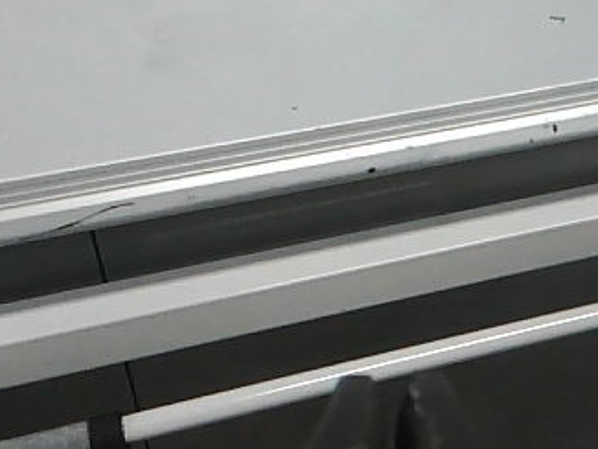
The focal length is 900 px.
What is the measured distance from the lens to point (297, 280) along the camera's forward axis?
306mm

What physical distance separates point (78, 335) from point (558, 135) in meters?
0.168

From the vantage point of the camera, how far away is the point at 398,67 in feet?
0.891

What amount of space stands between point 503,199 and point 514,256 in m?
0.021

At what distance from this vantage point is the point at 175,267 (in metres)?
0.309

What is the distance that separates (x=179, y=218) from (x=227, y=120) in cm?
3.8

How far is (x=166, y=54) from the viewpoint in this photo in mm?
254

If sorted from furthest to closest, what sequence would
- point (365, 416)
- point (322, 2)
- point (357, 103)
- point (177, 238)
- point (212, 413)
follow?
point (212, 413) → point (177, 238) → point (357, 103) → point (322, 2) → point (365, 416)

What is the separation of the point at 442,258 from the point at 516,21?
0.288ft

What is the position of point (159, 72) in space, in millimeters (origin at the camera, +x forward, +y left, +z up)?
(257, 39, 42)

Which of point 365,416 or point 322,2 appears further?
point 322,2

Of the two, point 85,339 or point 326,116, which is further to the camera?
point 85,339

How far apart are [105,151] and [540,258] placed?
0.157 metres

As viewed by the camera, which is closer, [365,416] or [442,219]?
[365,416]

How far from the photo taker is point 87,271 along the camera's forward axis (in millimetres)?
301

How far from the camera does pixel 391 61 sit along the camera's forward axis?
270 millimetres

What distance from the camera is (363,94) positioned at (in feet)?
0.901

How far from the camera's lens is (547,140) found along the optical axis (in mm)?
293

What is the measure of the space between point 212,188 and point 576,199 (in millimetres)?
136

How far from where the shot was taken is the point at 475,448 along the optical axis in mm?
92

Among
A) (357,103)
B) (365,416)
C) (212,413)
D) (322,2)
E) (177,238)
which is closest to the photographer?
(365,416)

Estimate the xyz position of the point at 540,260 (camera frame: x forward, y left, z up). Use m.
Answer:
(0.325, -0.088, -0.013)

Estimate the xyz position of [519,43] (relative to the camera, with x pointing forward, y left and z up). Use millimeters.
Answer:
(275, -69, 56)
